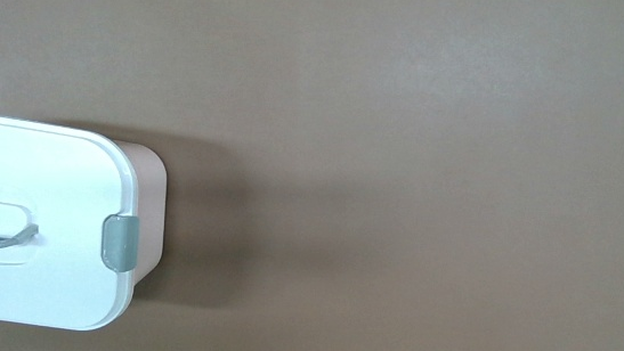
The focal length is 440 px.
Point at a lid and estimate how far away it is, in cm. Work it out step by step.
Pixel: (70, 223)
Opposite edges: (69, 129), (69, 328)
Apparent span = 328 - 129 = 199 px
Physical span ~ 23.8 cm
Depth = focal length * physical span / apparent span = 440 * 23.8 / 199 = 52.6 cm
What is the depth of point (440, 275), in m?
0.66
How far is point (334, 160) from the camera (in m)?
0.63
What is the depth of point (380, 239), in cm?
65.1
